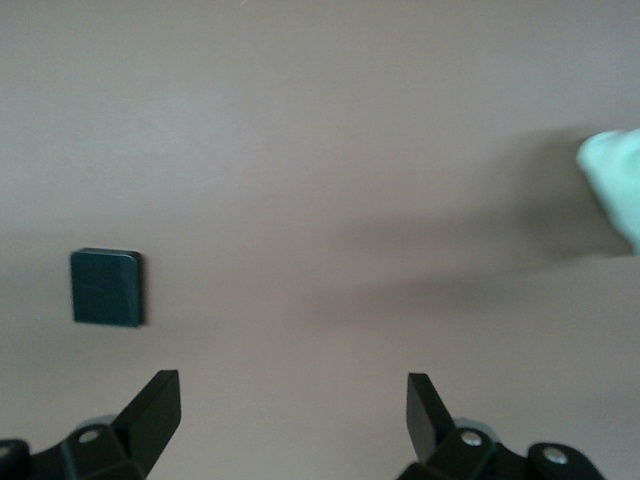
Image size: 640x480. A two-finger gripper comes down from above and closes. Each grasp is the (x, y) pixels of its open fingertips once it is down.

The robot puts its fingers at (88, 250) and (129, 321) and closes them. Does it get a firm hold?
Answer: No

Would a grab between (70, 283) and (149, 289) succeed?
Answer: Yes

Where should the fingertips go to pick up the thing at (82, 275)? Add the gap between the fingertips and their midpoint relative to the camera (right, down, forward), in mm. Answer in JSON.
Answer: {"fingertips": [[70, 285], [149, 287]], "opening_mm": 90, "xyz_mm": [-234, 49, 422]}

